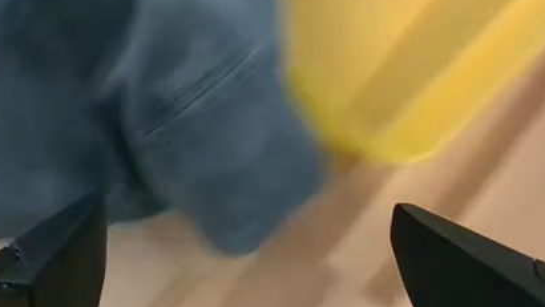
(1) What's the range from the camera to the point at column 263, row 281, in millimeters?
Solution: about 228 millimeters
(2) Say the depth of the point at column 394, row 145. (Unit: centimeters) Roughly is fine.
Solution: about 24 centimeters
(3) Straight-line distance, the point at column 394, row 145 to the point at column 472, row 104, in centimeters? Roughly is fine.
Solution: about 5 centimeters
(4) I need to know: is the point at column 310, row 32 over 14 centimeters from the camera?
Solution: yes
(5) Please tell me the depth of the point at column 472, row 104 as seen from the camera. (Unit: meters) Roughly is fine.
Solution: about 0.25 meters
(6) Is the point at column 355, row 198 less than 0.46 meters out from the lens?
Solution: yes
